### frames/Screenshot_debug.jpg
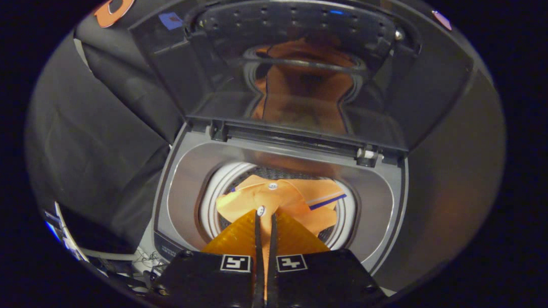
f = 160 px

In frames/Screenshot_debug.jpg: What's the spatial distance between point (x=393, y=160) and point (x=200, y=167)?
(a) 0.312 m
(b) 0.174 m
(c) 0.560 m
a

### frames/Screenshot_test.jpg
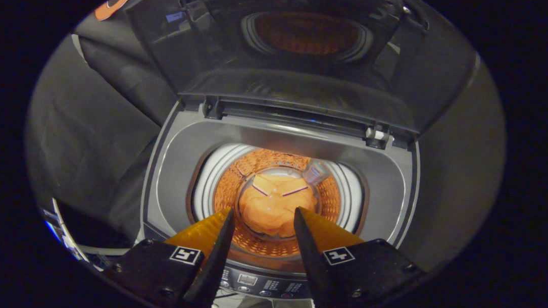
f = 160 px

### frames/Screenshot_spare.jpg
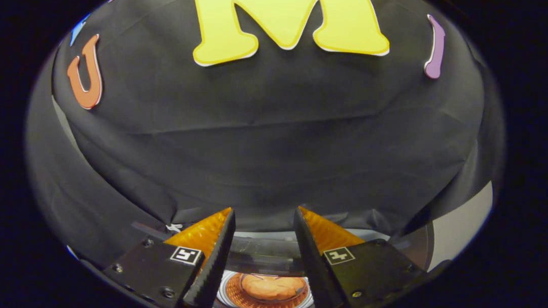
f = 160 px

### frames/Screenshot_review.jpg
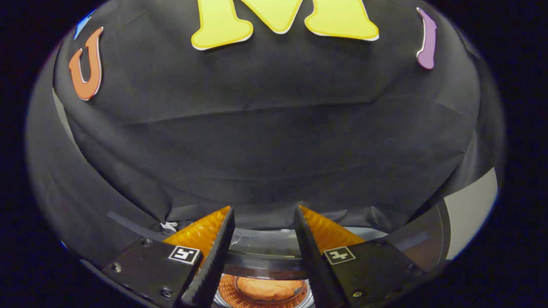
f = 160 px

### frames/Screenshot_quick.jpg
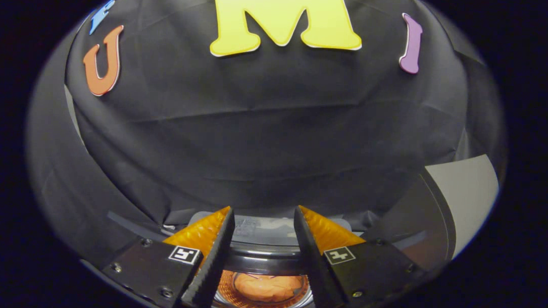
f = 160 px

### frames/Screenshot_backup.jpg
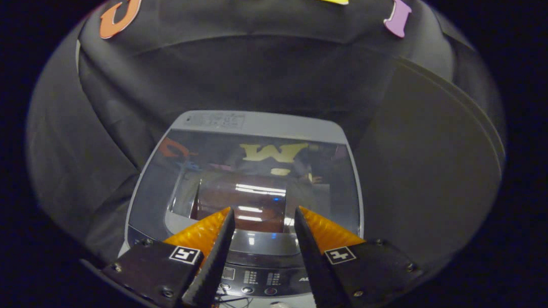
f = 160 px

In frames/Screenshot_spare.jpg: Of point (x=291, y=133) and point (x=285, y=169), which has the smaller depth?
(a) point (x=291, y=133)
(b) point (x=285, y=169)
a

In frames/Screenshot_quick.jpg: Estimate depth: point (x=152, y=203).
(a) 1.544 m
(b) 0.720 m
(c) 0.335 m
b

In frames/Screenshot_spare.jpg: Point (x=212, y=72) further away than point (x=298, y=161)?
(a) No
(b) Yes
a

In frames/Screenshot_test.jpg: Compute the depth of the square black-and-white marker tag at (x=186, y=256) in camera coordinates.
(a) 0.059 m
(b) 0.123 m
a

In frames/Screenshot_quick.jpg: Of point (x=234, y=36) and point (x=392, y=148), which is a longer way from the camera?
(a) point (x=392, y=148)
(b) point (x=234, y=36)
a

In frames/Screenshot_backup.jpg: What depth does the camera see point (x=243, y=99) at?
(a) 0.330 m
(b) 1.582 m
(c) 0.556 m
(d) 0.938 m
c

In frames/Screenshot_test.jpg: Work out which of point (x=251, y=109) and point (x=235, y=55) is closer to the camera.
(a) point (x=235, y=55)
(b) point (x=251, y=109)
a

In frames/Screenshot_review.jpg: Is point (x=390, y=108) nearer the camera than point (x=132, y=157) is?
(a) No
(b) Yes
b

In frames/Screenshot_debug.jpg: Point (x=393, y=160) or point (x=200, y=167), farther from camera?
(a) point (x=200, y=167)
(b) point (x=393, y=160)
a

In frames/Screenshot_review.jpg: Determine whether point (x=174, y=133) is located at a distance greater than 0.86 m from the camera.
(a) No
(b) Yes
a

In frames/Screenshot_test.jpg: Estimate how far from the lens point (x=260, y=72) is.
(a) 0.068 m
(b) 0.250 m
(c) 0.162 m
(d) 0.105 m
c

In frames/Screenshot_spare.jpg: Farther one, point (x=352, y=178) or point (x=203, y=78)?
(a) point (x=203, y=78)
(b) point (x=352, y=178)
b

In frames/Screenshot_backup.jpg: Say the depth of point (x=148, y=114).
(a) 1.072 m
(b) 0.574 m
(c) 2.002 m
b

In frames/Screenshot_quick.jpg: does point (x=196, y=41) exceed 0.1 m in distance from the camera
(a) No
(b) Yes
b

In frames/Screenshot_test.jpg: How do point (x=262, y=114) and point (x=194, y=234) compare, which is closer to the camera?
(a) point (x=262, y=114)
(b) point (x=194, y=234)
b

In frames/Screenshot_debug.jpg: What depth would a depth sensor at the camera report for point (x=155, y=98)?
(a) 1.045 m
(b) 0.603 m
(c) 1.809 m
b

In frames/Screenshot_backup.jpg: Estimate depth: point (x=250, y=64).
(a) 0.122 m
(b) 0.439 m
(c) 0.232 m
b

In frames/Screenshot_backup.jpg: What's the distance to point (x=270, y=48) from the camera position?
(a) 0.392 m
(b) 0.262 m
a

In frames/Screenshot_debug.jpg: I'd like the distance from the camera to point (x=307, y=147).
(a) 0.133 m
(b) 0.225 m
b

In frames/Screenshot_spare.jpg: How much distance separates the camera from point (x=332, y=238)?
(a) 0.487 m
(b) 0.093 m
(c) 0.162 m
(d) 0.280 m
b

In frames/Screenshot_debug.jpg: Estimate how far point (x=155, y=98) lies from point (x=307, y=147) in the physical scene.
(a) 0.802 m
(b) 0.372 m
a

